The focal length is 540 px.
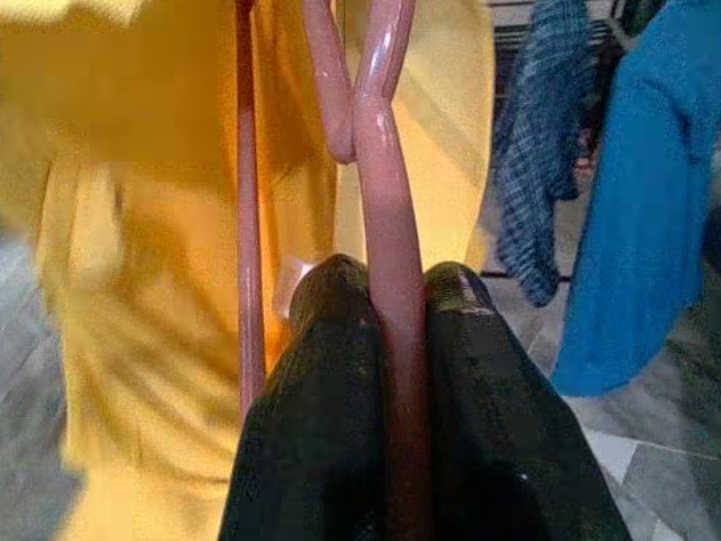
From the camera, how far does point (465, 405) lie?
62mm

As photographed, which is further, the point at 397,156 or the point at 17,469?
the point at 17,469

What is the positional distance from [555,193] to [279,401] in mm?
808

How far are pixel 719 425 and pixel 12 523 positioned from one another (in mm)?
1276

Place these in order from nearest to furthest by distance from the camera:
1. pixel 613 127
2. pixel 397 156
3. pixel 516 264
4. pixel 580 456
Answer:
pixel 580 456, pixel 397 156, pixel 613 127, pixel 516 264

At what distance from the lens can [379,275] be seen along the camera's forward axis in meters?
0.08

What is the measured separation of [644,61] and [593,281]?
0.929 ft

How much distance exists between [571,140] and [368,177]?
2.572 ft

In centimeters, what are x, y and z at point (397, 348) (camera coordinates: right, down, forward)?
(0.5, 1.1, 7.4)

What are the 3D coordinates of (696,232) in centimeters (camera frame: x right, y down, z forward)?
(56.1, -6.4, 90.7)

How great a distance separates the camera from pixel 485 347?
0.223 ft

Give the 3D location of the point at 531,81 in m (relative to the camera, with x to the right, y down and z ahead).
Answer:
(0.223, -0.247, 0.702)

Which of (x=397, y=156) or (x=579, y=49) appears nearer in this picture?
(x=397, y=156)

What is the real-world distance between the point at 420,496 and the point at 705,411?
1152mm

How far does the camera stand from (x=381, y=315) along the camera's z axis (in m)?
0.08

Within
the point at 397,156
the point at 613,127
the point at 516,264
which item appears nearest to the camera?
the point at 397,156

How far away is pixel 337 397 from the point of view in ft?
0.20

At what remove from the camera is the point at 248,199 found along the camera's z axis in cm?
15.1

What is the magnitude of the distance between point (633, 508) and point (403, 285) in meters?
0.99

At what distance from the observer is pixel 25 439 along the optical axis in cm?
109.9

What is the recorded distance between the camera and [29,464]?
3.437 ft

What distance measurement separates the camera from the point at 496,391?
0.204ft

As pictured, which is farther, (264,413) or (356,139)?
(356,139)
